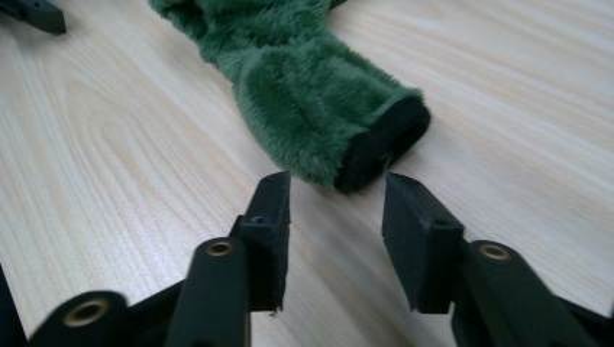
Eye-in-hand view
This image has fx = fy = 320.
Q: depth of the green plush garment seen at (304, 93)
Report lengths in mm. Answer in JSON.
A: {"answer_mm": 127}
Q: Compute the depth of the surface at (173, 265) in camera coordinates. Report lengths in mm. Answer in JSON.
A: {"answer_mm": 127}
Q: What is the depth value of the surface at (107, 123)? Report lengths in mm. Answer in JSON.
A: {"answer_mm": 172}
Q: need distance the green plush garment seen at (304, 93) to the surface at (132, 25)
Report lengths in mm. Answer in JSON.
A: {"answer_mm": 161}
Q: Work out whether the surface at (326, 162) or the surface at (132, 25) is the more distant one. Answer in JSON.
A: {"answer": "surface at (132, 25)"}
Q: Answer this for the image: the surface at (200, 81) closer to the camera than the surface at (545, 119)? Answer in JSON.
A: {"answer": false}
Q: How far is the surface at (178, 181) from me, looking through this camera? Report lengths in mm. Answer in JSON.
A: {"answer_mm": 146}
